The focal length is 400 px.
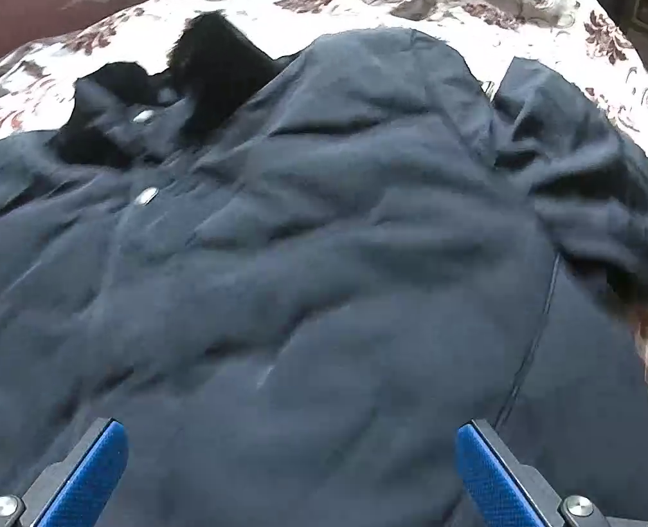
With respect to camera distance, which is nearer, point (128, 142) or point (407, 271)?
point (407, 271)

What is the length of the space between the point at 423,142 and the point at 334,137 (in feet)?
0.192

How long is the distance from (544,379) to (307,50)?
0.969 feet

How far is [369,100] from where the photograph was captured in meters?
0.251

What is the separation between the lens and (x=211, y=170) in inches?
11.16

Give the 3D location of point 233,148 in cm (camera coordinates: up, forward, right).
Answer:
(8.6, 28.0, -6.5)

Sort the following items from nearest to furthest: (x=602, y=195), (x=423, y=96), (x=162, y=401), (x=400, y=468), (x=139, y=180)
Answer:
(x=400, y=468) → (x=162, y=401) → (x=602, y=195) → (x=423, y=96) → (x=139, y=180)

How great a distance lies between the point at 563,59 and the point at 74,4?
1221 millimetres

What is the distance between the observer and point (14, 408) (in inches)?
6.42

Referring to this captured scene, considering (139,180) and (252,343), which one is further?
(139,180)

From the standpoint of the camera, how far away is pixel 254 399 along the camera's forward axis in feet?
0.523

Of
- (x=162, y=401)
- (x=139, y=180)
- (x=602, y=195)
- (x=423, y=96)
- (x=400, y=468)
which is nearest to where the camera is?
(x=400, y=468)

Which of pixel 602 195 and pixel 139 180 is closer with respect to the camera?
pixel 602 195

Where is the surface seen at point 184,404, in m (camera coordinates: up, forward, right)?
(-0.065, 0.168, -0.064)

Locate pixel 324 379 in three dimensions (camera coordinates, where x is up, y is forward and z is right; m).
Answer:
(-0.047, 0.157, 0.000)

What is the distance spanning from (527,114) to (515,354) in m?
0.167

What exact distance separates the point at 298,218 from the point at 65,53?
2.516 feet

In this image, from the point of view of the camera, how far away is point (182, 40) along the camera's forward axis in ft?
1.027

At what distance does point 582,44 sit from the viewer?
0.652 meters

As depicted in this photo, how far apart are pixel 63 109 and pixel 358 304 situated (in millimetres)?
433

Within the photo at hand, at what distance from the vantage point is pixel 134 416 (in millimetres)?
171

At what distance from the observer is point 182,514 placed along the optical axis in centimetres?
12.7

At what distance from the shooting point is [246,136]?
28.2 centimetres
